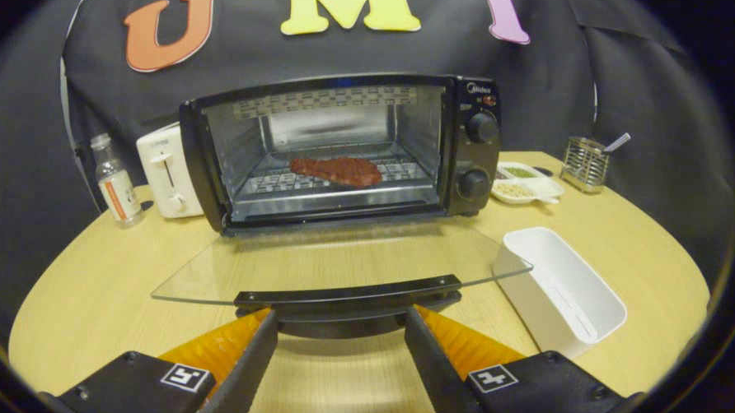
Seen from the camera, the black toaster oven @ <469, 147> lies at a depth of 26.4 centimetres.
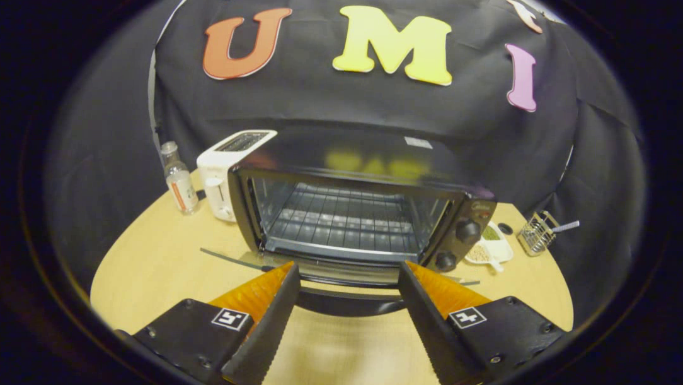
Seen from the camera, pixel <269, 128> lies at a depth of 54.8 centimetres.
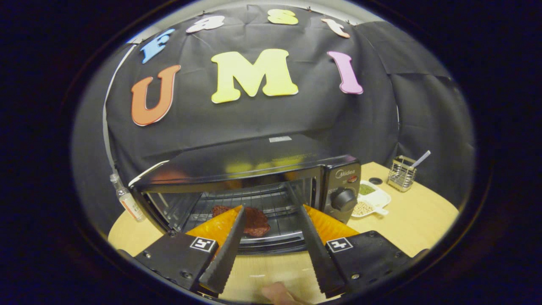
Seen from the camera, pixel <249, 107> lies at a depth of 47.4 centimetres.
